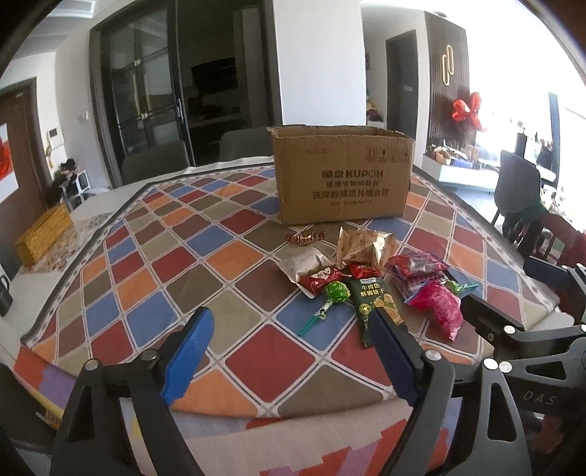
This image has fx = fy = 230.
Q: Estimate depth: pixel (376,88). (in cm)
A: 296.2 cm
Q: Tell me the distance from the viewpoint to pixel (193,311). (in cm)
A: 25.1 cm
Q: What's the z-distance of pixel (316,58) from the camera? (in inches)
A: 42.7 in
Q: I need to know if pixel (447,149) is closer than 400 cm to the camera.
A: Yes
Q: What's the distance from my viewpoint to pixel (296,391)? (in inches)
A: 6.7 in
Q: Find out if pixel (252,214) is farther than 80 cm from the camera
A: No
